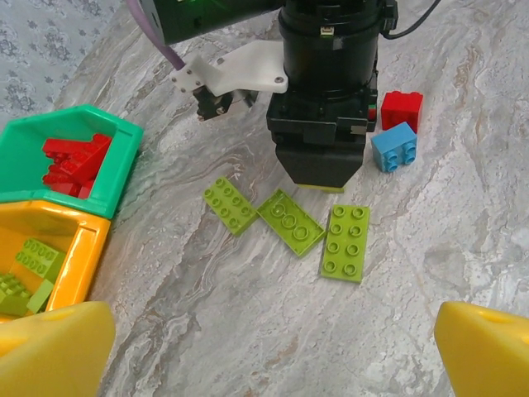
1. I need the length of the lime brick @ <344, 254>. Reply in plain English.
That's around 0.062 m.
2. what is distance between the blue lego @ <393, 145> and the orange bin @ <21, 218>
Reply in plain English.
It comes to 0.389 m.
3. narrower than 0.08 m, the lime brick @ <344, 254>? Yes or no?
yes
4. What distance separates the red lego @ <83, 165> from the lime brick @ <344, 254>? Reply in plain English.
About 0.307 m apart.
